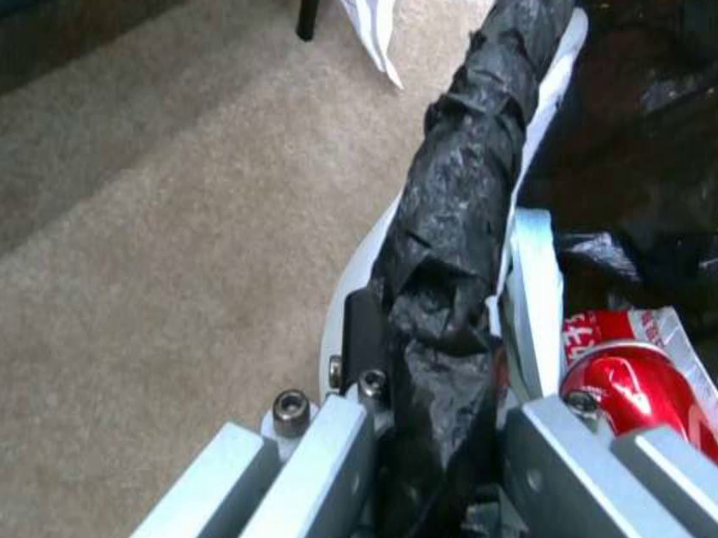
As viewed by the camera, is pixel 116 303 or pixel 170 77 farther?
pixel 170 77

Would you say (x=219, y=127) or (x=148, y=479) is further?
(x=219, y=127)

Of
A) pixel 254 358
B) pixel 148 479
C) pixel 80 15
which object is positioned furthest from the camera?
pixel 80 15

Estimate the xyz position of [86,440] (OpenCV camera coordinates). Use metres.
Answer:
(-0.234, 0.110, 0.355)

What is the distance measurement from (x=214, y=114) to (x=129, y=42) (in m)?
0.121

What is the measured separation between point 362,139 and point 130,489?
0.410 m

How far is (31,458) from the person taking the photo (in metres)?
0.339

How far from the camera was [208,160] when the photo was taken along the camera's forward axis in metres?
0.489

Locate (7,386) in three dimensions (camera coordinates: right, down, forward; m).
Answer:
(-0.297, 0.075, 0.351)

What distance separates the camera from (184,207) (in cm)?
46.0

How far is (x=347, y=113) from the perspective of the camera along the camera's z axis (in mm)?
587

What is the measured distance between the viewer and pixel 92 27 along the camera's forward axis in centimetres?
50.0

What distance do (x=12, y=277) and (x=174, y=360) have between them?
153 millimetres

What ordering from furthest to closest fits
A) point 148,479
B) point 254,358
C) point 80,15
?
point 80,15, point 254,358, point 148,479

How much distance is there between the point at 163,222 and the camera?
1.463 feet

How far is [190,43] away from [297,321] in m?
0.310

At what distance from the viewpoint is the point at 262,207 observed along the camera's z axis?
49.2 centimetres

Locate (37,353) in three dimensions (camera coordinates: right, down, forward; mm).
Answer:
(-284, 56, 366)

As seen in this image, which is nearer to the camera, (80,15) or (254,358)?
(254,358)

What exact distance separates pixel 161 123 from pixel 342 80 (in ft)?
0.816

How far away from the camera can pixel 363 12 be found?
0.617 metres

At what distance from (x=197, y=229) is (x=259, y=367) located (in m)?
0.134

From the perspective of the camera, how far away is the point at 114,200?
1.434 ft
